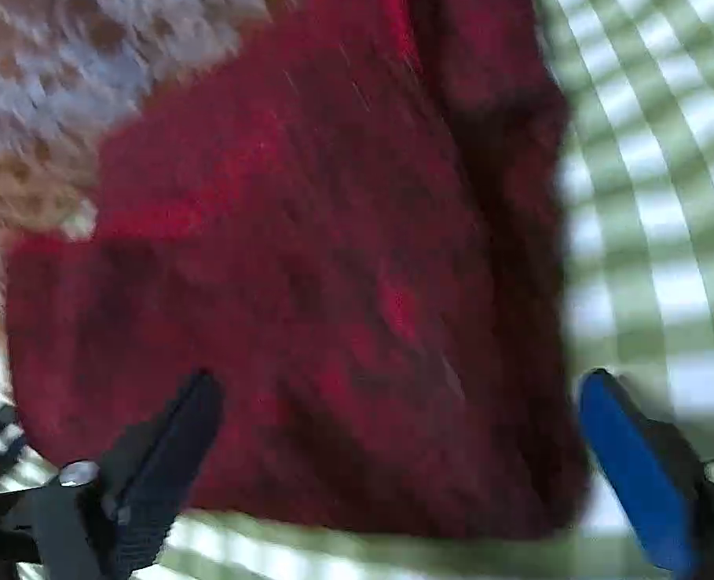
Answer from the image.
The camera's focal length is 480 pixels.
Give me the range from the camera to point (245, 34).
[A] 45.1 centimeters
[B] 92.9 centimeters
[C] 21.9 centimeters
A
Is point (671, 299) nearer to the point the photo was taken from than point (176, 198)?
[A] Yes
[B] No
A
Checking: how far is point (343, 437) from my camera right now?
[A] 15.3 centimeters
[B] 65.6 centimeters
[C] 31.7 centimeters
[D] 7.4 centimeters
A
Please report the distance between the lens and point (62, 27).
[A] 40.1 centimeters
[B] 75.9 centimeters
A
Report the point-to-point distance between point (245, 34) and point (441, 369).
[A] 22.2 centimeters
[B] 45.3 centimeters
B
Work out how far point (441, 369) is from the camera's viewpoint.
[A] 2.8 centimeters
[B] 13.0 centimeters
[C] 6.1 centimeters
B
Tell me how far into the scene point (470, 537) sits, measured from the camera.
[A] 24.6 centimeters
[B] 48.7 centimeters
[C] 96.4 centimeters
[D] 12.4 centimeters
D
Quick check: how far is point (62, 27) from point (671, 299)?
[A] 57.7 centimeters
[B] 99.4 centimeters
A
